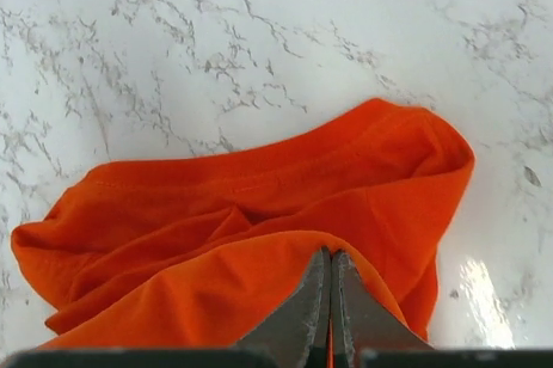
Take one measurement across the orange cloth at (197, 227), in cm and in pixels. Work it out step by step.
True span ≈ 25.8 cm
Edge pixels: (12, 236), (452, 215)
Apparent span = √((452 − 12)² + (236 − 215)²) = 441 px
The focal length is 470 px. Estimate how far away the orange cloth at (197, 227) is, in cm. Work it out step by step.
Depth = focal length × true span / apparent span = 470 × 25.8 / 441 = 27.5 cm
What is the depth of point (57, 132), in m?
0.302
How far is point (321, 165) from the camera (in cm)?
27.4
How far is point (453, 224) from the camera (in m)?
0.271
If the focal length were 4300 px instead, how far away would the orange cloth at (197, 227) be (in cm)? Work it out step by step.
Depth = focal length × true span / apparent span = 4300 × 25.8 / 441 = 251.6 cm
